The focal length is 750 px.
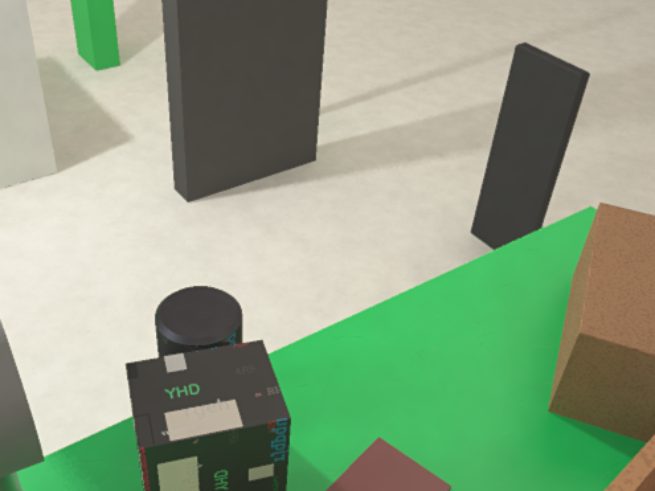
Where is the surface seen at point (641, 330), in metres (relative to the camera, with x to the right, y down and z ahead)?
(0.254, 0.069, 0.617)

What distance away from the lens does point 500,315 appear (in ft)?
2.511

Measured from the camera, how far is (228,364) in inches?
18.69

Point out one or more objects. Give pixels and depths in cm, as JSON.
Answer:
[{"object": "box", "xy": [211, 453], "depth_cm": 44.1}]

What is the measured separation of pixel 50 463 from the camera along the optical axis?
0.584 metres

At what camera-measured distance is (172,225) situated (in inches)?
83.14

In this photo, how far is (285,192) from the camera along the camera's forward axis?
228.6cm

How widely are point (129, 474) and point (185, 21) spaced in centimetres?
151.2

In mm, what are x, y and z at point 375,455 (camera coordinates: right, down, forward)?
(39, 172, 610)

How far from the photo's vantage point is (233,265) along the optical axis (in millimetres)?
1992

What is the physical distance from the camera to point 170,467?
438 mm

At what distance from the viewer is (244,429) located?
0.437 meters
